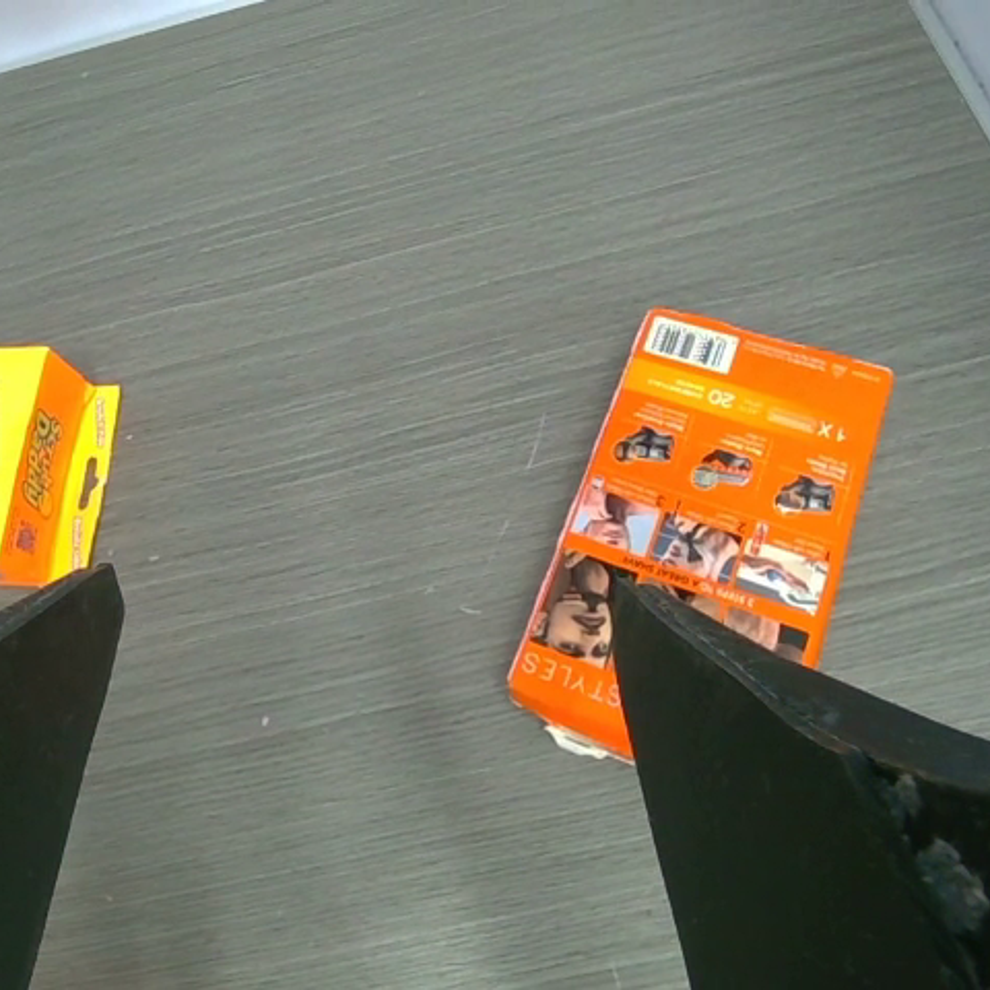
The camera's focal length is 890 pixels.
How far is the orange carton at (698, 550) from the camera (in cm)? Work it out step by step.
Physical span ~ 10.2 cm
Endpoints: (569, 513), (837, 590)
Apparent span = sqrt((837 - 569)**2 + (590 - 513)**2) = 279 px
Distance = focal length * physical span / apparent span = 890 * 10.2 / 279 = 32.5 cm
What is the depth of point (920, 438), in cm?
36.8
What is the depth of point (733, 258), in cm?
41.1
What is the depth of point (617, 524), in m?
0.35
